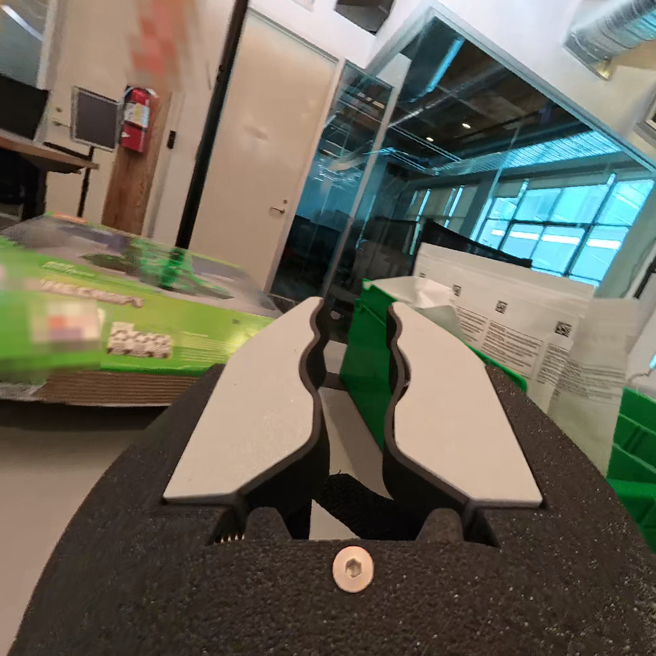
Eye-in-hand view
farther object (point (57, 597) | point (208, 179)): Point (208, 179).
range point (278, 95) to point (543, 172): 3.82 m.
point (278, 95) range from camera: 3.32 m.
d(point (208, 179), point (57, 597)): 3.88 m.
